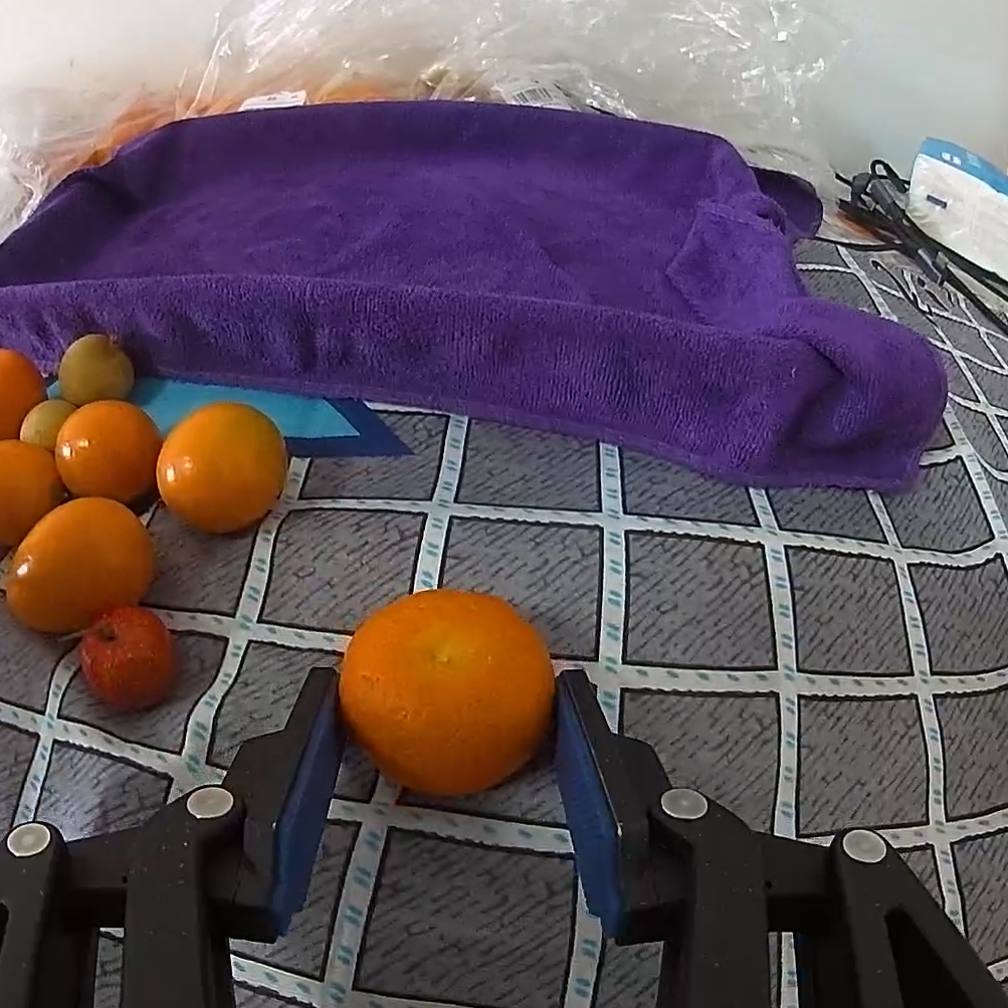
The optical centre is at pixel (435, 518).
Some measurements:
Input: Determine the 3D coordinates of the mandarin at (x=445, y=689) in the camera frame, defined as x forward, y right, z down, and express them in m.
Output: [0.100, -0.001, 0.026]
